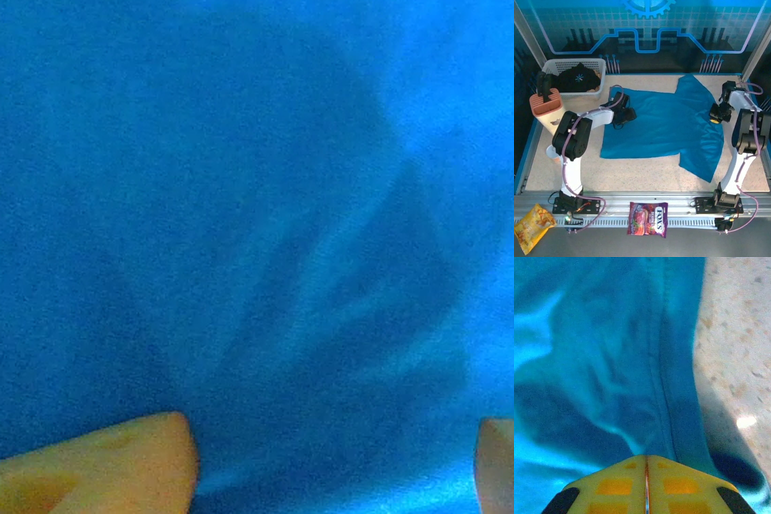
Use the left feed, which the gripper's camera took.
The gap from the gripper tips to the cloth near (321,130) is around 5.6 cm.
